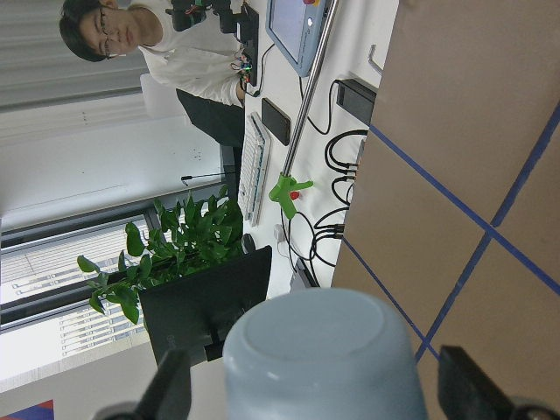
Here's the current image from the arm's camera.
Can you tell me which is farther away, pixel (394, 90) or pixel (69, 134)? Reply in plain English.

For pixel (394, 90) versus pixel (69, 134), the deeper object is pixel (69, 134).

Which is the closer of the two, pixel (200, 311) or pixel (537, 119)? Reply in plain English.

Of pixel (200, 311) and pixel (537, 119), the lower depth value goes to pixel (537, 119).

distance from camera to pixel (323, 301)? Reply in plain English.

Seen from the camera, pixel (323, 301) lies at a depth of 5.2 inches.

